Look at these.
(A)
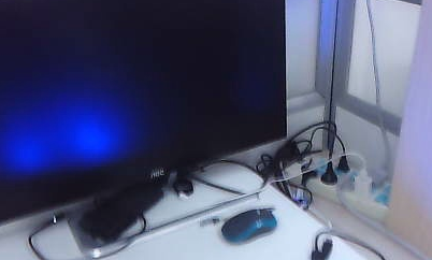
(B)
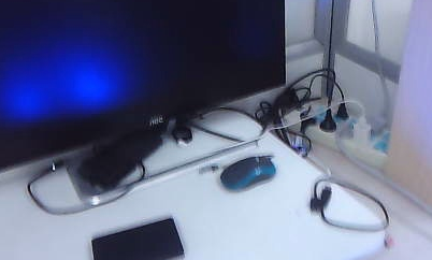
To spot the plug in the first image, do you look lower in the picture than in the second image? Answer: yes
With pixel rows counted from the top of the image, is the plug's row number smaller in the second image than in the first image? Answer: yes
